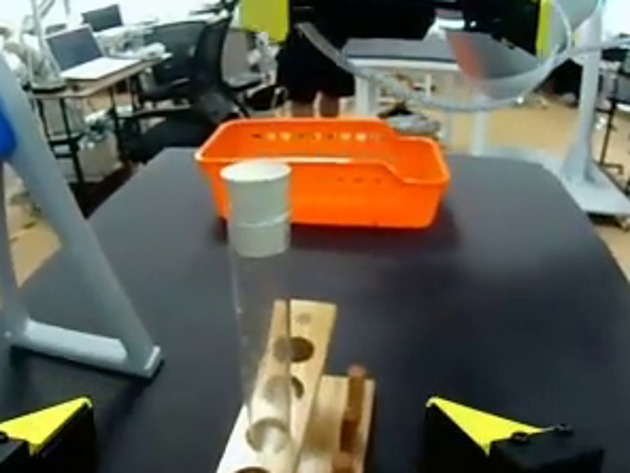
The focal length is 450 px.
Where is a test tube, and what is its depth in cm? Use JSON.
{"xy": [256, 186], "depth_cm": 13.0}
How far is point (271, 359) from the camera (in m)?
0.15
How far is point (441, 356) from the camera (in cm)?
34.3
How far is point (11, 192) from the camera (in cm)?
281.2
